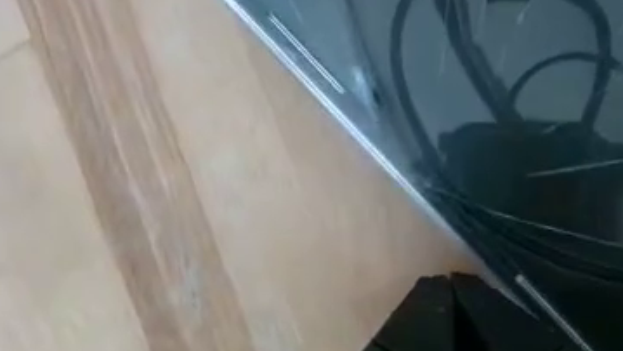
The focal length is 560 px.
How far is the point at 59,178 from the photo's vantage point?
0.127 metres

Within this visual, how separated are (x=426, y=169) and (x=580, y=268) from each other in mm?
33

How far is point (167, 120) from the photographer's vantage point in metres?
0.119

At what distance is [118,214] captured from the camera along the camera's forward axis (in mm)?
123

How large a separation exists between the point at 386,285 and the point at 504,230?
2.4 centimetres

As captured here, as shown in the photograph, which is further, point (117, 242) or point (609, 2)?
point (117, 242)

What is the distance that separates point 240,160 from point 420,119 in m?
0.036

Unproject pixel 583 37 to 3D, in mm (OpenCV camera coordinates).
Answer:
(48, -25, 94)

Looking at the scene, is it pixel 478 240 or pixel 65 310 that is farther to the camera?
pixel 65 310

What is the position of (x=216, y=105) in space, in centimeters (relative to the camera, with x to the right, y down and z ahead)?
(-1.8, -1.4, 11.5)

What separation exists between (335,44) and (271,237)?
0.128 ft

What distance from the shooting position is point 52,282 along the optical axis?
0.129 meters

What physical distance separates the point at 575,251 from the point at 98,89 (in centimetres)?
10.0

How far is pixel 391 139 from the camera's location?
105 millimetres

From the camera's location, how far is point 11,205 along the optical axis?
0.132m

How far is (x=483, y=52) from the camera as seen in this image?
0.326 ft

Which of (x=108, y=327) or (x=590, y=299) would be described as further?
(x=108, y=327)

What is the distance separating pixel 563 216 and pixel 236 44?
0.230 feet

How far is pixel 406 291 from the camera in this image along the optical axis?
10.3 centimetres

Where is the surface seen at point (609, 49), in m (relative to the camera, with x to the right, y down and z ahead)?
(0.052, -0.022, 0.093)

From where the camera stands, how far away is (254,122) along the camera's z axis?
11.2 cm
